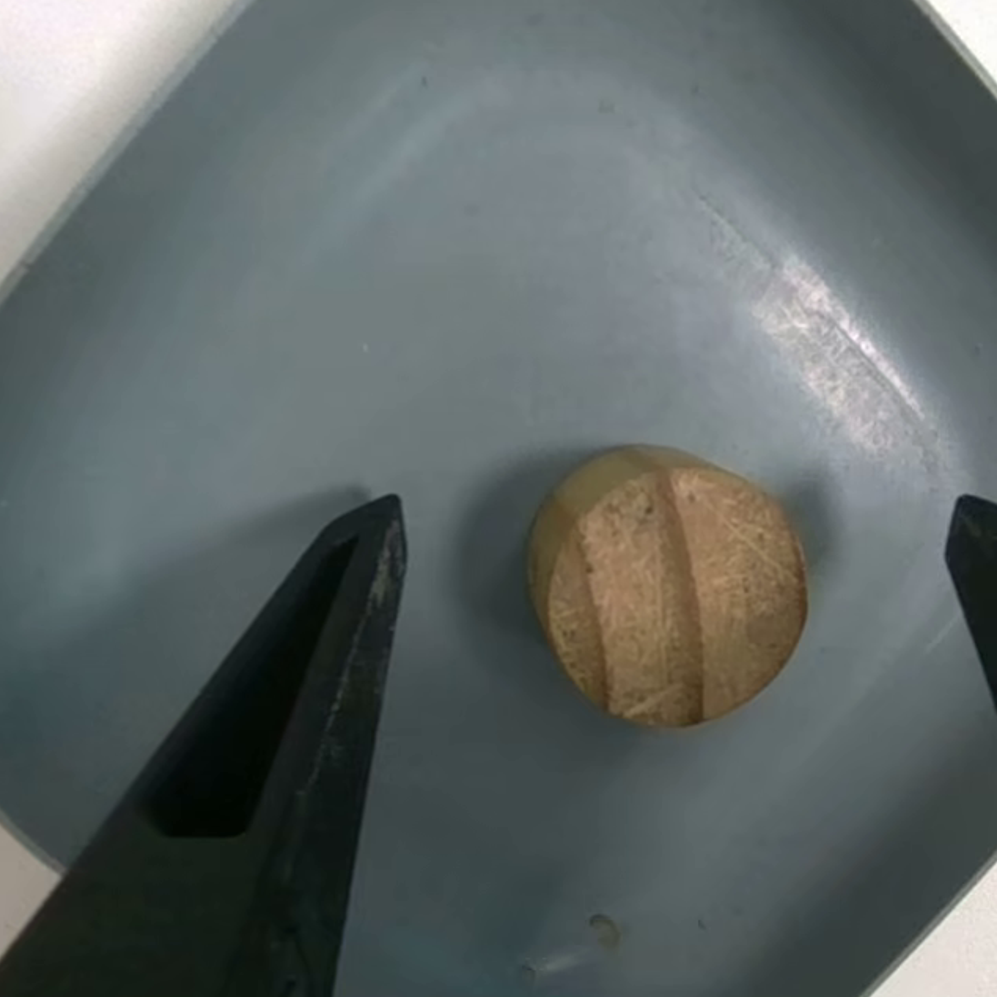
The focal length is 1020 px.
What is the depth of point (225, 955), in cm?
6.5
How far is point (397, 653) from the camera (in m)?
0.136
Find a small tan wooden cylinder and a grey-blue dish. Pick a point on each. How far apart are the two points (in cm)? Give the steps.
Small tan wooden cylinder: pixel (669, 585), depth ≈ 11.1 cm
Grey-blue dish: pixel (222, 304), depth ≈ 12.0 cm
Offset in the image plane ≈ 6.2 cm
Depth offset = 12.0 - 11.1 = 0.9 cm
Straight-line distance = √(offset in the image plane² + depth offset²) = √(6.2² + 0.9²) = 6.3 cm
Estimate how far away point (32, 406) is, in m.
0.111
